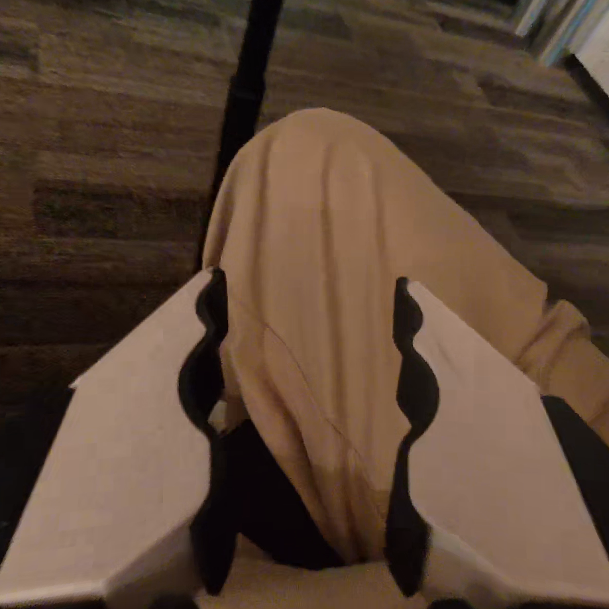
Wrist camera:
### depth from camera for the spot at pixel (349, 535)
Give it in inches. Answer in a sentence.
The depth of the spot at pixel (349, 535) is 8.8 in.

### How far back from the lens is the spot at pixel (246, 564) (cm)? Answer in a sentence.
In camera coordinates, the spot at pixel (246, 564) has a depth of 19.7 cm.

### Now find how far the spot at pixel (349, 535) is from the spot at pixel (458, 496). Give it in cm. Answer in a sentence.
In the real scene, the spot at pixel (458, 496) and the spot at pixel (349, 535) are separated by 16.8 cm, point to point.

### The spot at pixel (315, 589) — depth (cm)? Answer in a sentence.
From the viewpoint of this photo, the spot at pixel (315, 589) is 18.6 cm away.

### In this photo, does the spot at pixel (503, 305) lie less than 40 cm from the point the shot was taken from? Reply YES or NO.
YES

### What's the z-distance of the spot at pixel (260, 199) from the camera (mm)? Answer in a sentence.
Measured from the camera, the spot at pixel (260, 199) is 311 mm away.

